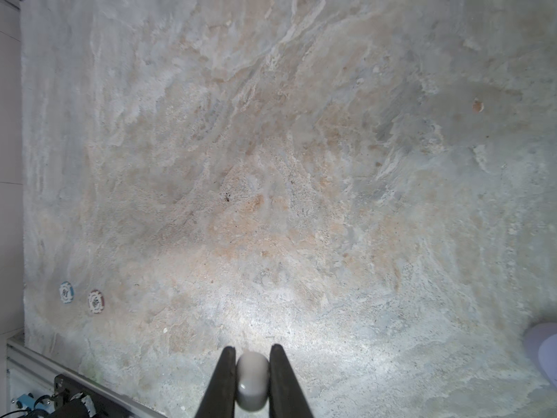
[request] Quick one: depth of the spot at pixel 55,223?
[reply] roughly 41.9 centimetres
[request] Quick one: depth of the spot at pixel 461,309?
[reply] roughly 23.5 centimetres
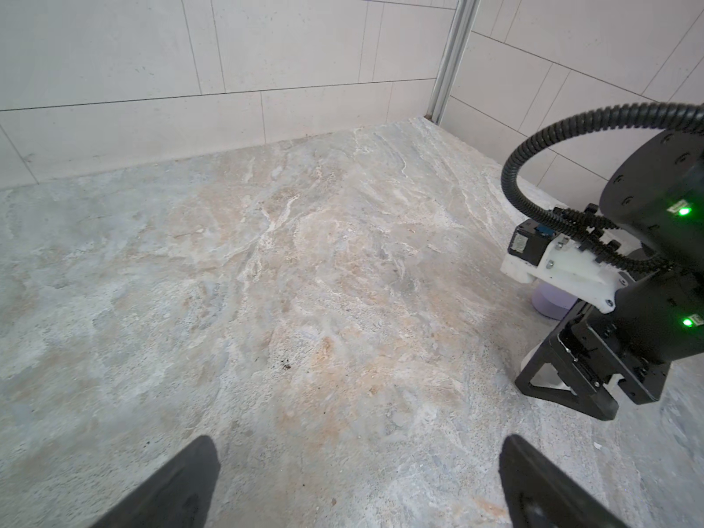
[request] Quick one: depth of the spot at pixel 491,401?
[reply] roughly 27.9 centimetres
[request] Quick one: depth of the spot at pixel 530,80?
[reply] roughly 61.5 centimetres
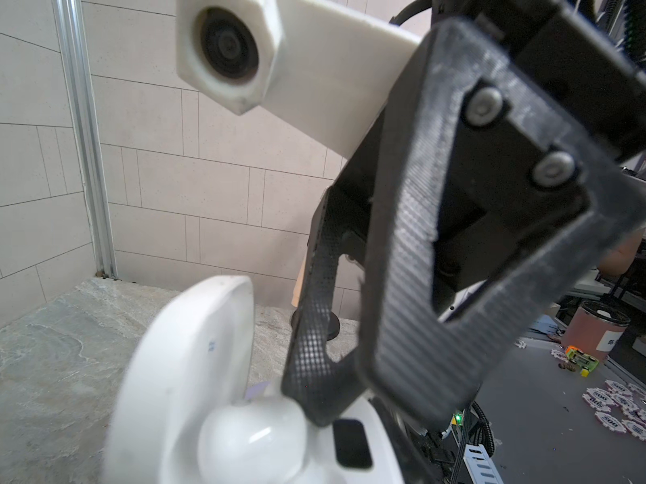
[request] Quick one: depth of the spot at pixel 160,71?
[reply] roughly 58.1 centimetres
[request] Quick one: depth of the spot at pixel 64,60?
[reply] roughly 54.8 centimetres
